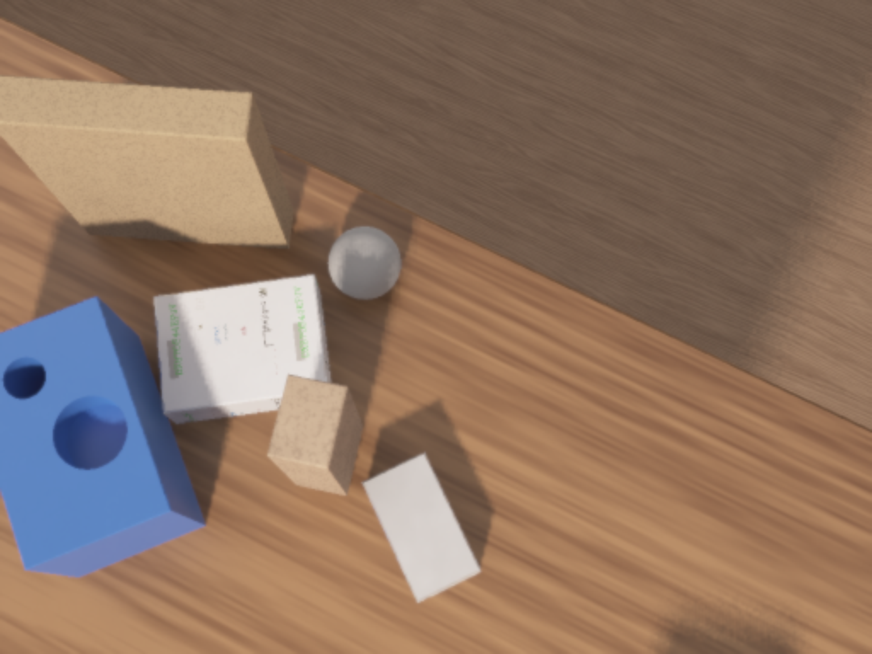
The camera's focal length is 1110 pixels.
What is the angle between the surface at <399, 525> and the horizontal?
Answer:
0°
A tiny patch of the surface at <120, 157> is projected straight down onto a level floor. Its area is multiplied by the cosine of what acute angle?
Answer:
90°
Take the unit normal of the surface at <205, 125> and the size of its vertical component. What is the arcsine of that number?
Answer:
90°
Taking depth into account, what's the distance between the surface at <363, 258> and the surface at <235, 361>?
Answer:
2.9 inches
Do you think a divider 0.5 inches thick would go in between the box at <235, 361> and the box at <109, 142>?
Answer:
yes
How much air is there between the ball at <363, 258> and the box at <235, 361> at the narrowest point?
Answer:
0.3 inches
